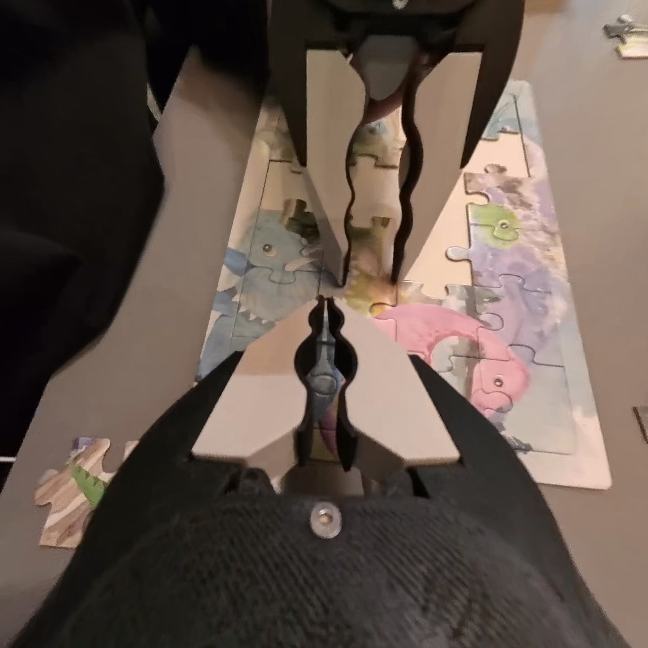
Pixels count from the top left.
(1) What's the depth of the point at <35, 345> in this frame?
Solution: 148 millimeters or so.
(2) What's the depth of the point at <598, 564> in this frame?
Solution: 127 millimeters or so.
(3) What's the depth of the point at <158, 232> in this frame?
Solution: 188 millimeters or so.
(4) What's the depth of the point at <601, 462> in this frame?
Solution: 141 millimeters or so.
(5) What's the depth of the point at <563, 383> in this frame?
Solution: 154 millimeters or so.
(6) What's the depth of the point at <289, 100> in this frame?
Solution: 120 millimeters or so.
